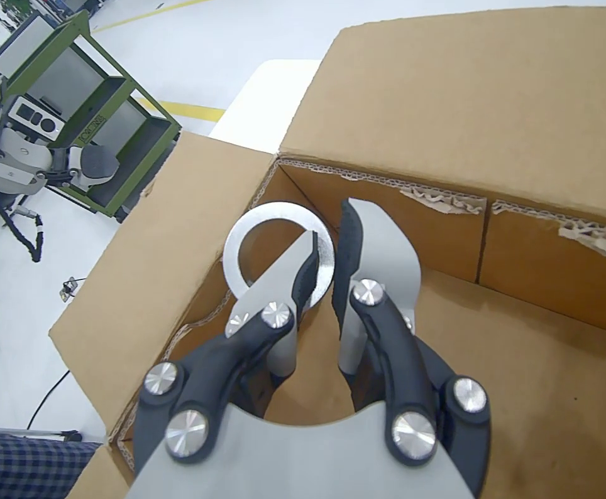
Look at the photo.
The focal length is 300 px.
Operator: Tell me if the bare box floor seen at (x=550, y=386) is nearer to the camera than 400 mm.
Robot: Yep.
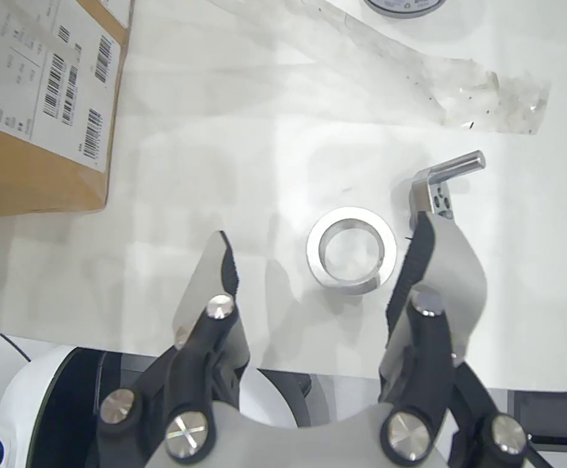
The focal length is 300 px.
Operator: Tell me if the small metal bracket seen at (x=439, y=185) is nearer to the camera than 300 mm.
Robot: Yep.
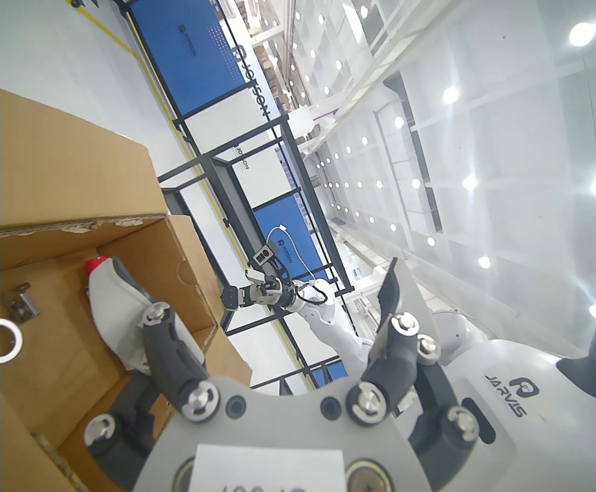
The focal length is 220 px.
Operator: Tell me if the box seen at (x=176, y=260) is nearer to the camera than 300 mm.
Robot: Nope.
